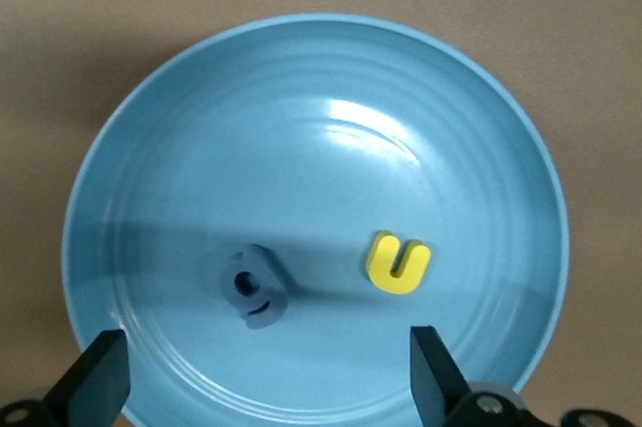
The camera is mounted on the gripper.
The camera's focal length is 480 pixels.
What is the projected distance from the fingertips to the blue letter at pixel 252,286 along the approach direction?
Approx. 4.0 cm.
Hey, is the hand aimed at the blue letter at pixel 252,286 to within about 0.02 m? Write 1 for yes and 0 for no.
1
